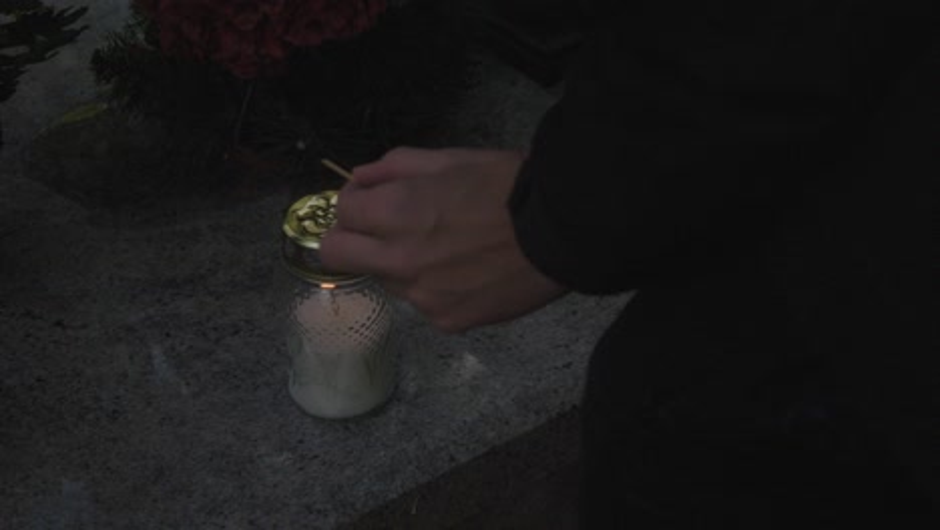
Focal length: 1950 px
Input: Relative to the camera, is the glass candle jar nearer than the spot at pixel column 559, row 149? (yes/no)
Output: No
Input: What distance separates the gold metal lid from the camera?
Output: 101.5 cm
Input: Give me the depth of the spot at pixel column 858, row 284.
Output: 66.4 cm
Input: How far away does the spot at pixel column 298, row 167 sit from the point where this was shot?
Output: 133.9 cm
